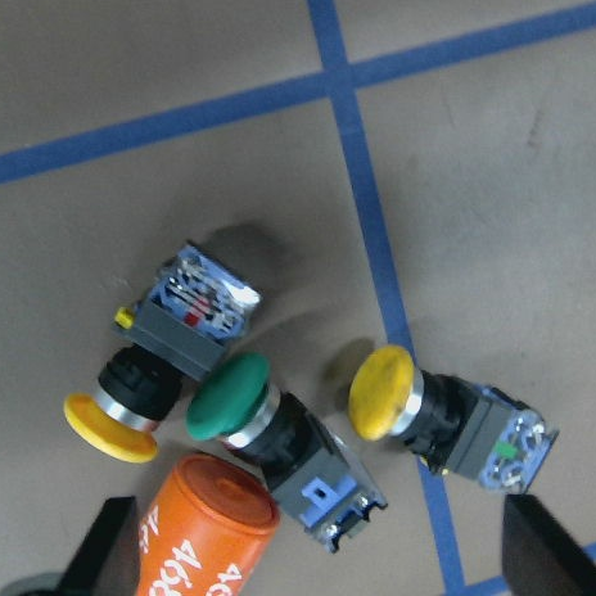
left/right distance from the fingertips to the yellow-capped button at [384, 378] right 2.8cm
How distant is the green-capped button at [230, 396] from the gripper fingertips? 5.7cm
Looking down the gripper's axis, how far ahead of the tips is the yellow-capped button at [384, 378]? 6.5cm
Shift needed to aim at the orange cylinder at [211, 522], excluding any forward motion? left 3.6cm, down 2.8cm
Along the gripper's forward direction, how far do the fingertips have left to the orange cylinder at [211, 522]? 4.4cm
